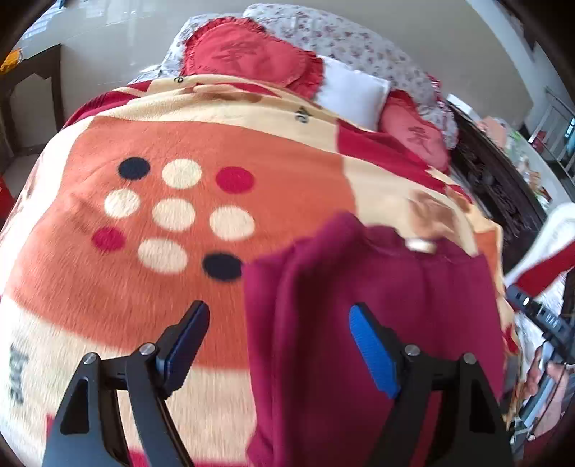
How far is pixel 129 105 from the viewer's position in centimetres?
20.0

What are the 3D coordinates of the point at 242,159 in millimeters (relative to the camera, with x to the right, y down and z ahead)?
(-34, -85, 205)

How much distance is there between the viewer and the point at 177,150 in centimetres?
19.2

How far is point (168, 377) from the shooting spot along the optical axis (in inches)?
2.42

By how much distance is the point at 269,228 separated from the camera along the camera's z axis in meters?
0.195

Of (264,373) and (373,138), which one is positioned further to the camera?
(373,138)

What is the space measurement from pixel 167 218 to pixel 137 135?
12.0 cm

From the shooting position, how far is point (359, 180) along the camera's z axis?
9.52 inches

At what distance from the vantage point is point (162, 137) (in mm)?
195

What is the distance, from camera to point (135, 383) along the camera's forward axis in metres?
0.050

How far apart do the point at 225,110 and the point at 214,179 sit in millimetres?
117

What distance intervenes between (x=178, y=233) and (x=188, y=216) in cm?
1.8

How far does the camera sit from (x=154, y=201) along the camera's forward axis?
0.174m

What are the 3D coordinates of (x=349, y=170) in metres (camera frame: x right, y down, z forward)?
(0.088, -0.091, 0.247)

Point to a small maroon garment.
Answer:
[326, 329]

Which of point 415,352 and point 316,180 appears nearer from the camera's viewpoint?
point 415,352

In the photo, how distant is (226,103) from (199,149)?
0.321ft

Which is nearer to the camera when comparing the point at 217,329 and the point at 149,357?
the point at 149,357
